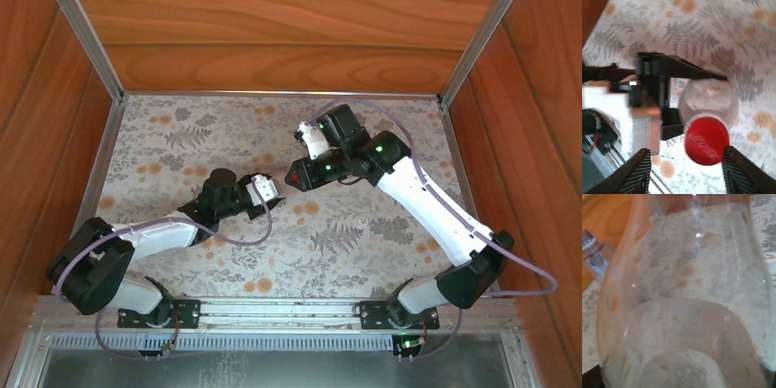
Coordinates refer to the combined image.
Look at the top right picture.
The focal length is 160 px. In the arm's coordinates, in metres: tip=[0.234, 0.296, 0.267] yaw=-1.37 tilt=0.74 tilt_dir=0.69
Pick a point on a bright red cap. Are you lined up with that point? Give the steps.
Bright red cap: pixel (706, 140)
Spot straight below the gripper: (690, 153)
Gap right in the picture ≈ 0.012 m
Gap up in the picture ≈ 0.008 m
Picture right, in the arm's axes = (cos(yaw), sin(yaw)) = (cos(-1.37), sin(-1.37)) = (0.199, -0.980)
Picture up, in the arm's axes = (-sin(yaw), cos(yaw)) = (0.980, 0.199)
Move = gap right × picture right + gap up × picture up = 0.012 × (0.199, -0.980) + 0.008 × (0.980, 0.199) = (0.010, -0.010) m
Goal = tip + move = (0.234, 0.296) + (0.010, -0.010) = (0.244, 0.286) m
Length of the move = √(0.010² + (-0.010)²) = 0.014 m
Lined up (within 0.02 m)? 0.014 < 0.02, so yes
